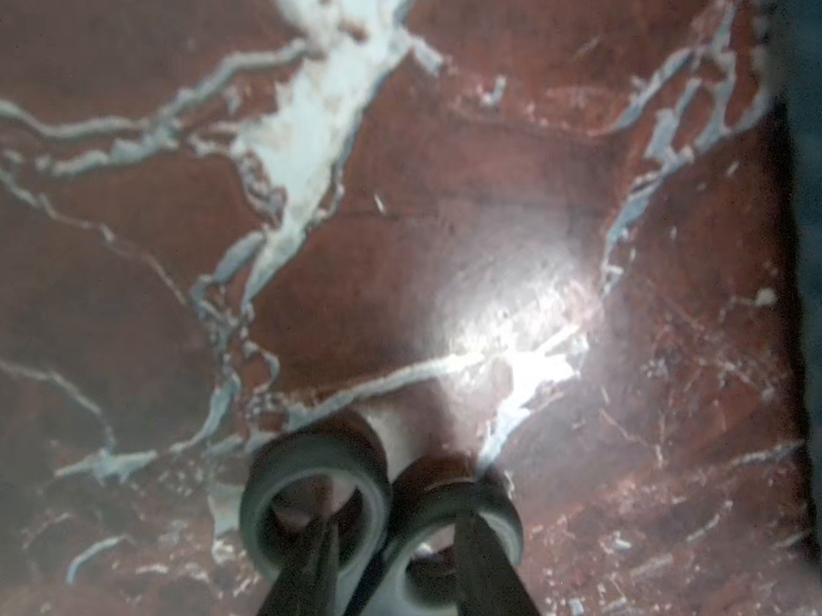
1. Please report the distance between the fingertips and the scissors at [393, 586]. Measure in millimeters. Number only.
17
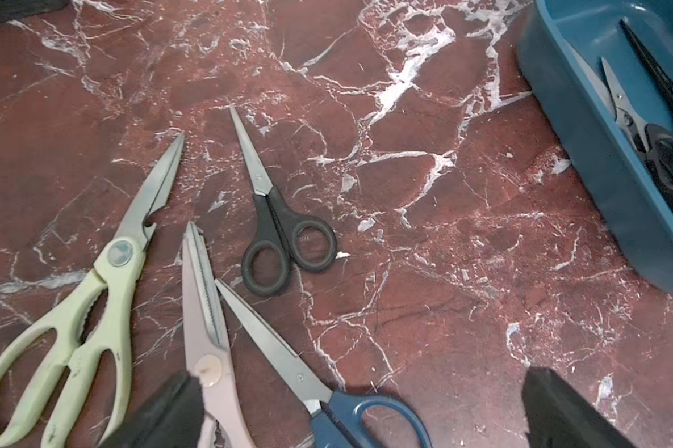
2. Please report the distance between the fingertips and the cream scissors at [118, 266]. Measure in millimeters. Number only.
215
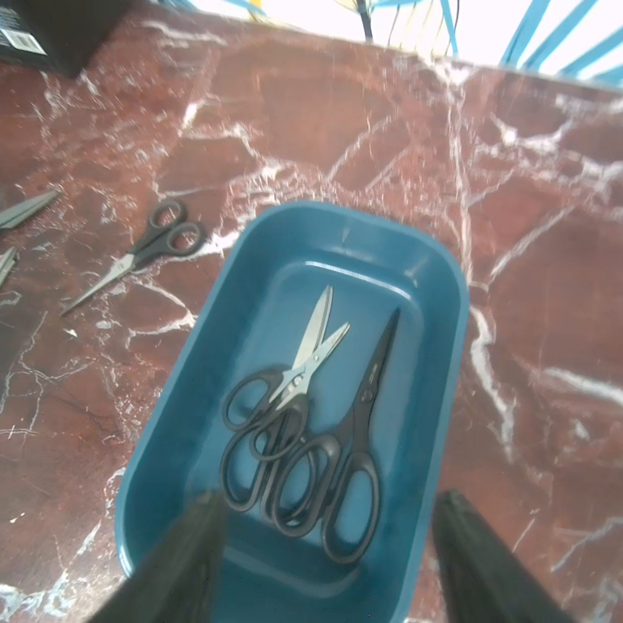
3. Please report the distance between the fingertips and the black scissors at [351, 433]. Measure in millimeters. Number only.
165
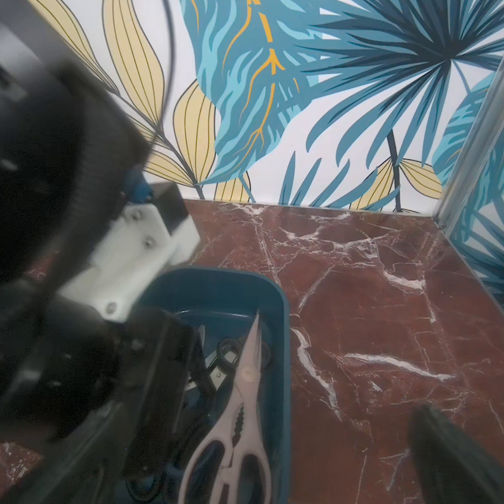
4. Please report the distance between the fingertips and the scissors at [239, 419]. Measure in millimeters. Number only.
208
